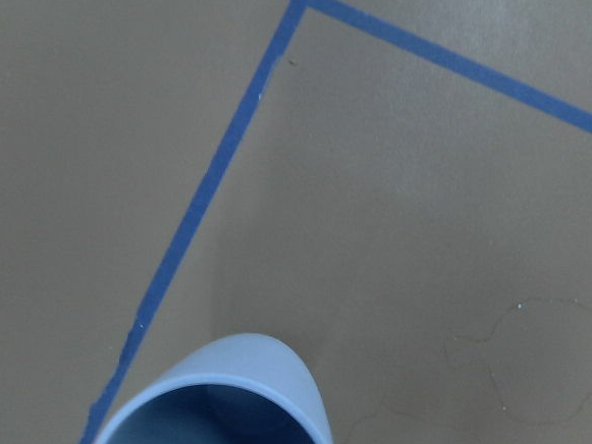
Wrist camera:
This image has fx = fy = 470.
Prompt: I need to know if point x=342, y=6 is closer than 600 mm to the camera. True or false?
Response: true

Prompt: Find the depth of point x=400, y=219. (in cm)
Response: about 25.9 cm

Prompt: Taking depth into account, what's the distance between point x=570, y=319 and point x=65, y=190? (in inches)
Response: about 11.3 in

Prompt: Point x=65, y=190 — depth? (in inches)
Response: about 10.4 in

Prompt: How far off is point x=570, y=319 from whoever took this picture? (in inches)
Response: about 10.0 in

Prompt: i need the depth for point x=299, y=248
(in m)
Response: about 0.260 m

